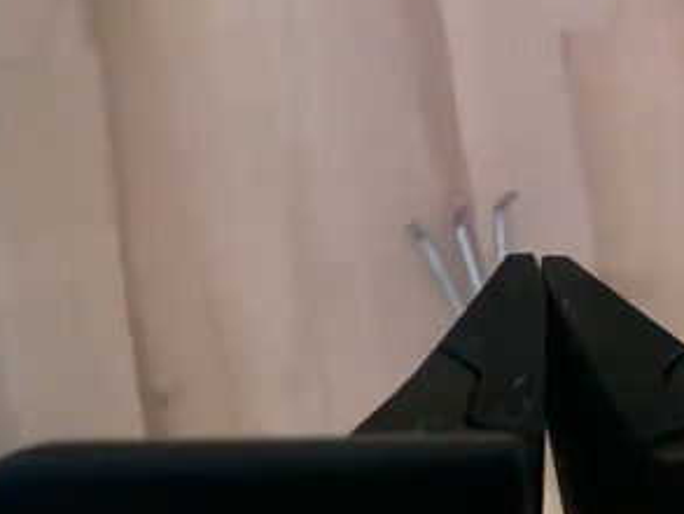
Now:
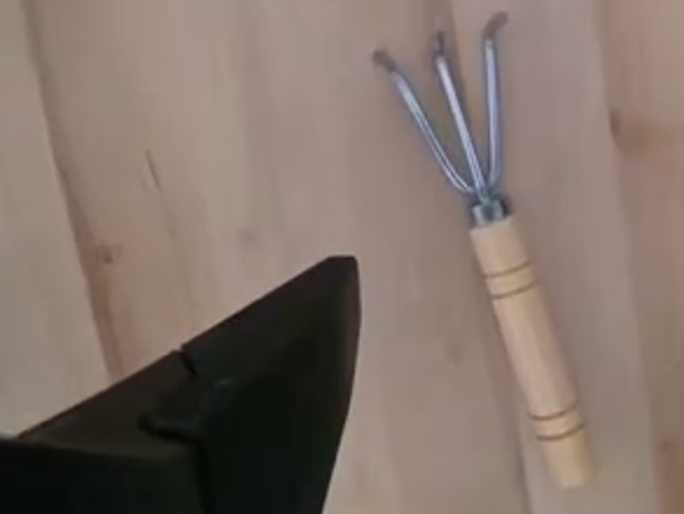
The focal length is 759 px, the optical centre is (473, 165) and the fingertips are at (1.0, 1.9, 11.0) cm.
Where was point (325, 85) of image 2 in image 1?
[364, 247]
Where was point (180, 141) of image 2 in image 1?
[238, 295]
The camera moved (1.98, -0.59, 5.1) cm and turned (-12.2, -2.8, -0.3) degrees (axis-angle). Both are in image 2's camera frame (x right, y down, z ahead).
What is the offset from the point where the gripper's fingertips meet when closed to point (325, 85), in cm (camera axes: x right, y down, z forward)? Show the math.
Same point in image 1: (364, 247)
Lens distortion: small
With the camera's turn undone = (364, 247) rotated by (12.2, 2.8, 0.3) degrees = (402, 84)
Shift in x = 402 − 325 = 77 px
Pixels from centre = 402 − 473 = -71 px
Depth = (focal length × move right − pixels from centre × move ahead) ÷ shift = (759 × 1.98 − (-71) × 5.1) ÷ 77 = (1502.82 − (-362.1)) ÷ 77 = 1864.92 ÷ 77 = 24.2 cm
Right of the camera = (x − centre x) × depth ÷ focal length = (325 − 473) × 24.2 ÷ 759 = -4.7 cm
Down from the camera = (y − centre y) × depth ÷ focal length = (85 − 165) × 24.2 ÷ 759 = -2.6 cm
From the fingertips = (right, down, depth) − fingertips = (-4.7, -2.6, 24.2) − (1.0, 1.9, 11.0) = (-5.7, -4.5, 13.2) cm
Between the fingers? no
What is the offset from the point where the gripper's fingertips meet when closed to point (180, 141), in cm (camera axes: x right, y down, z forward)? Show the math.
Same point in image 1: (238, 295)
Lens distortion: small
With the camera's turn undone = (238, 295) rotated by (12.2, 2.8, 0.3) degrees = (281, 130)
Shift in x = 281 − 180 = 101 px
Pixels from centre = 281 − 473 = -192 px
Depth = (focal length × move right − pixels from centre × move ahead) ÷ shift = (759 × 1.98 − (-192) × 5.1) ÷ 101 = (1502.82 − (-979.2)) ÷ 101 = 2482.02 ÷ 101 = 24.6 cm
Right of the camera = (x − centre x) × depth ÷ focal length = (180 − 473) × 24.6 ÷ 759 = -9.5 cm
Down from the camera = (y − centre y) × depth ÷ focal length = (141 − 165) × 24.6 ÷ 759 = -0.8 cm
From the fingertips = (right, down, depth) − fingertips = (-9.5, -0.8, 24.6) − (1.0, 1.9, 11.0) = (-10.5, -2.7, 13.6) cm
Between the fingers? no
